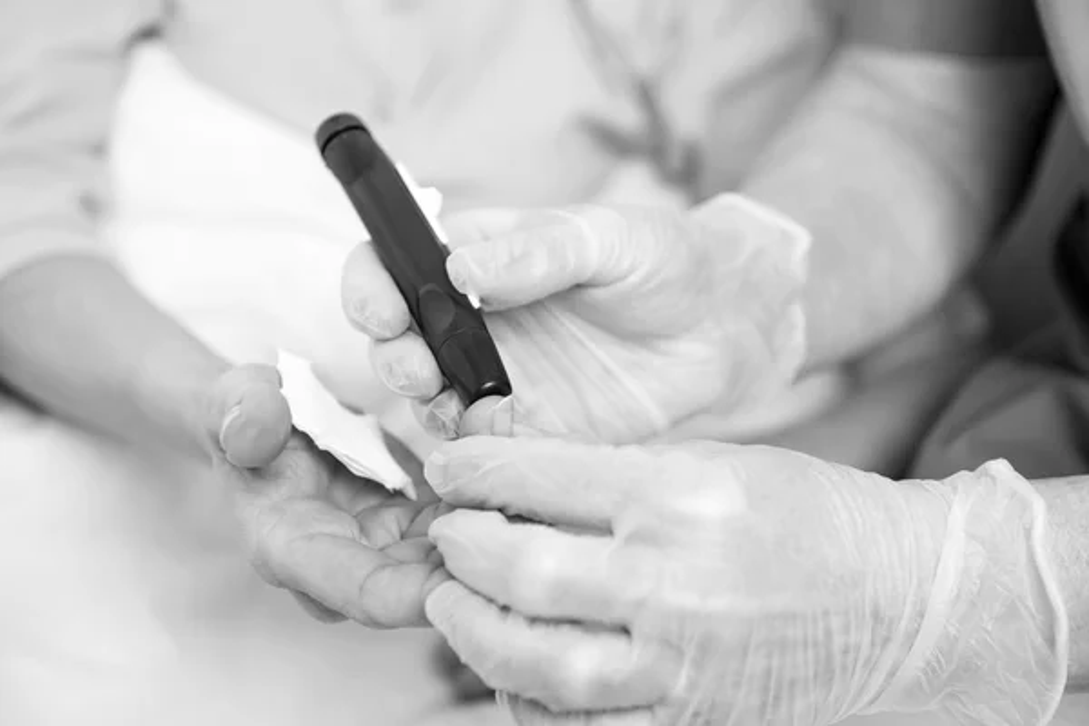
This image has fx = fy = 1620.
The latex glove seen at [605, 316] and the spot at [117, 218] sit about 23 centimeters from each other.
From the spot at [209, 196] to the black pen-shaped device seen at [414, 260] it is 17 centimeters.
The distance between the lens and the black pen-shaped device seen at [414, 260] is 51 centimeters.
By my estimate, the latex glove seen at [605, 316] is 56 centimeters from the camera.
In camera coordinates, the spot at [547, 82] has a depth of 65 centimeters.
The camera is separated from the spot at [209, 196] by 65 centimeters.
From where the picture was taken, the spot at [117, 218] is about 67 centimeters away.
Going straight from the spot at [358, 19] to the spot at [547, 82] covers 8 centimeters.
